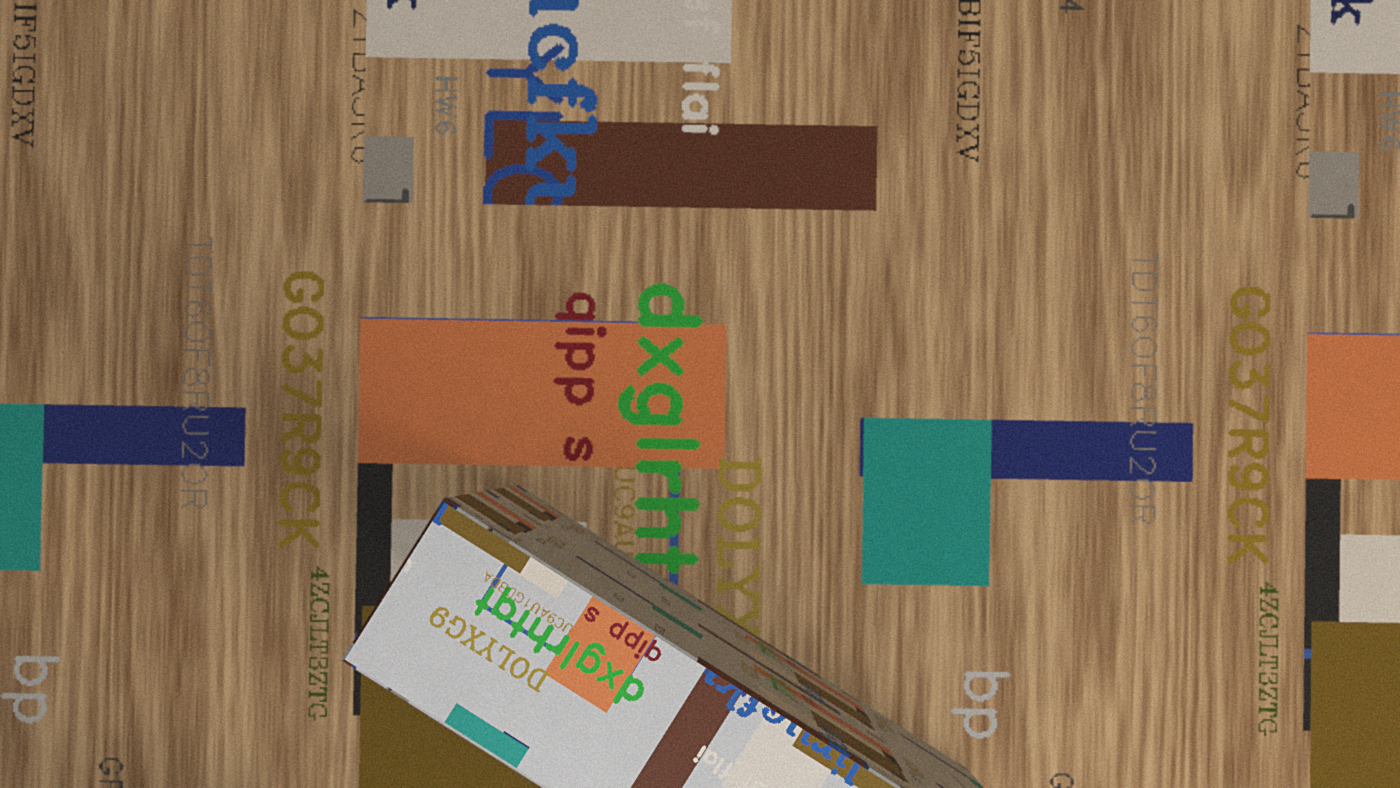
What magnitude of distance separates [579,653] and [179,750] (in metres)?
0.32

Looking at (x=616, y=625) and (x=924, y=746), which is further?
(x=924, y=746)

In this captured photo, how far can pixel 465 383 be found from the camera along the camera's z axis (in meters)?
0.92

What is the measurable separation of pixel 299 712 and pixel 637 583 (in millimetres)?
190

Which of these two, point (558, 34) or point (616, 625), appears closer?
point (616, 625)

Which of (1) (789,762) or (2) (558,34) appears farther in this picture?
(2) (558,34)

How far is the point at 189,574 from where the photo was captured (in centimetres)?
92.3

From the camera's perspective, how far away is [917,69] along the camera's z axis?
92.7 centimetres

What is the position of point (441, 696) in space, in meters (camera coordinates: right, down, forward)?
(-0.068, 0.080, 0.650)

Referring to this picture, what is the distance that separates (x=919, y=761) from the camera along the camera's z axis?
795 mm

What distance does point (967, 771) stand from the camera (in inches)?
35.57

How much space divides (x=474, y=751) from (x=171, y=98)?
0.27m

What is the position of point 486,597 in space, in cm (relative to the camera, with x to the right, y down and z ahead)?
(-5.6, 5.4, 65.1)

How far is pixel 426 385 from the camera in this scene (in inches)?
36.39

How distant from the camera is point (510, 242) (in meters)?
0.93

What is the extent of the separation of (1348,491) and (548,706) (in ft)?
1.30

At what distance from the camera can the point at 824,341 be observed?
0.93m

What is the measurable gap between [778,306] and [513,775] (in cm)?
20.1

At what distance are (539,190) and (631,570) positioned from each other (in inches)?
6.49

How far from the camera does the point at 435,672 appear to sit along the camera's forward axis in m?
0.65

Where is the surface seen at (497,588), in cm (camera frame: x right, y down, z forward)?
(-5.3, 5.1, 65.1)
